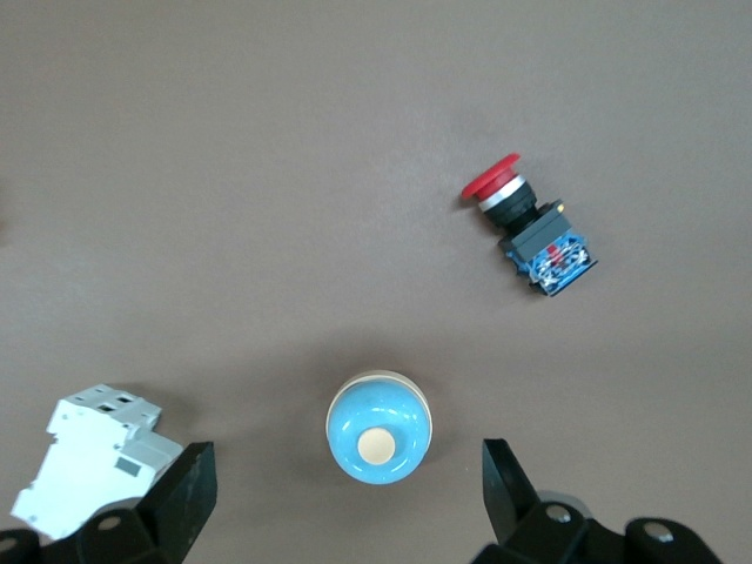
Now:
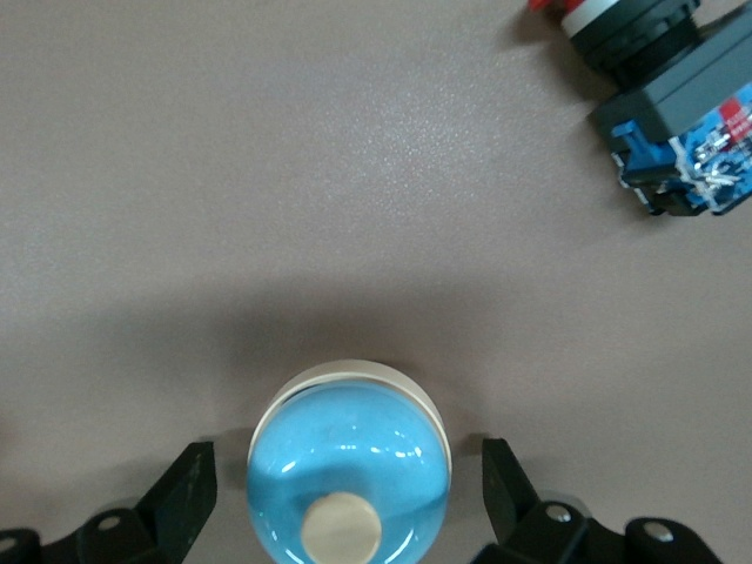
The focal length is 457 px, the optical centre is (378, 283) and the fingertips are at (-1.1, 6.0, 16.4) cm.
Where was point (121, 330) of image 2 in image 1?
[259, 357]
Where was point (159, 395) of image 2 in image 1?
[277, 390]
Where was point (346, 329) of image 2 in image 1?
[375, 354]
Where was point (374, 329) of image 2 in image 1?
[390, 354]
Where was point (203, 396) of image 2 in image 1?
[300, 391]
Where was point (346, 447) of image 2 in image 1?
[377, 409]
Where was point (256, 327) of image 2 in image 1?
[329, 353]
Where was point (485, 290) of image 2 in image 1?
[449, 332]
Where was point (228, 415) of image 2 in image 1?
[313, 401]
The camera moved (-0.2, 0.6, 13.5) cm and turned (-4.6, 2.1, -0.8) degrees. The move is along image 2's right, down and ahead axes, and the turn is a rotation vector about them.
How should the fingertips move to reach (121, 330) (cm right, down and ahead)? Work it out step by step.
Same point in image 1: (259, 357)
Lens distortion: small
Without the rotation = (259, 357) rotated by (4.6, -2.1, 0.8) degrees = (241, 319)
Shift in x = 241 − 121 = 120 px
Pixels from centre = 241 − 378 = -137 px
Depth = (focal length × move right − pixels from centre × move ahead) ÷ shift = (457 × (-0.2) − (-137) × 13.5) ÷ 120 = (-91.4 − (-1849.5)) ÷ 120 = 1758.1 ÷ 120 = 14.7 cm
Right of the camera = (x − centre x) × depth ÷ focal length = (121 − 378) × 14.7 ÷ 457 = -8.3 cm
Down from the camera = (y − centre y) × depth ÷ focal length = (330 − 283) × 14.7 ÷ 457 = 1.5 cm
Offset = (right, down, depth) − fingertips = (-8.3, 1.5, 14.7) − (-1.1, 6.0, 16.4) = (-7.2, -4.5, -1.7) cm
If I closed now, would that point be between the fingertips? no
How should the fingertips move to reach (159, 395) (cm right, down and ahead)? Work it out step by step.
Same point in image 1: (277, 390)
Lens distortion: small
Without the rotation = (277, 390) rotated by (4.6, -2.1, 0.8) degrees = (260, 351)
Shift in x = 260 − 159 = 101 px
Pixels from centre = 260 − 378 = -118 px
Depth = (focal length × move right − pixels from centre × move ahead) ÷ shift = (457 × (-0.2) − (-118) × 13.5) ÷ 101 = (-91.4 − (-1593)) ÷ 101 = 1501.6 ÷ 101 = 14.9 cm
Right of the camera = (x − centre x) × depth ÷ focal length = (159 − 378) × 14.9 ÷ 457 = -7.1 cm
Down from the camera = (y − centre y) × depth ÷ focal length = (395 − 283) × 14.9 ÷ 457 = 3.7 cm
Offset = (right, down, depth) − fingertips = (-7.1, 3.7, 14.9) − (-1.1, 6.0, 16.4) = (-6.0, -2.3, -1.5) cm
If I closed now, would that point be between the fingertips? no
